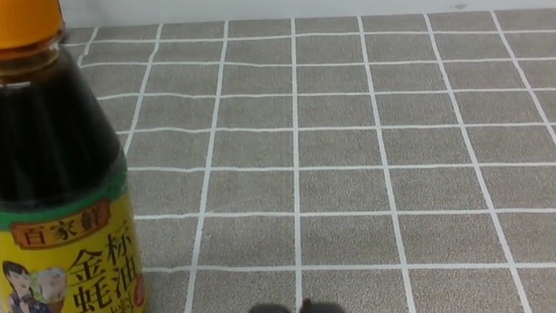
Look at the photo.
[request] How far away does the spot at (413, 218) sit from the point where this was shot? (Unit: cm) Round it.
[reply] 40 centimetres
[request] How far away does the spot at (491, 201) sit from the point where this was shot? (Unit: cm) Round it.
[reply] 41 centimetres
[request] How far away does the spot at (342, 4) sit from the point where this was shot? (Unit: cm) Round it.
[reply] 60 centimetres
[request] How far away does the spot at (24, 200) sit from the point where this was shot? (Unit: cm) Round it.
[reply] 27 centimetres
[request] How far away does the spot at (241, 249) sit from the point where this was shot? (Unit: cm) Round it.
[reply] 38 centimetres
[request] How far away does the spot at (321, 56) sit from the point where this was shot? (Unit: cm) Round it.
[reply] 55 centimetres
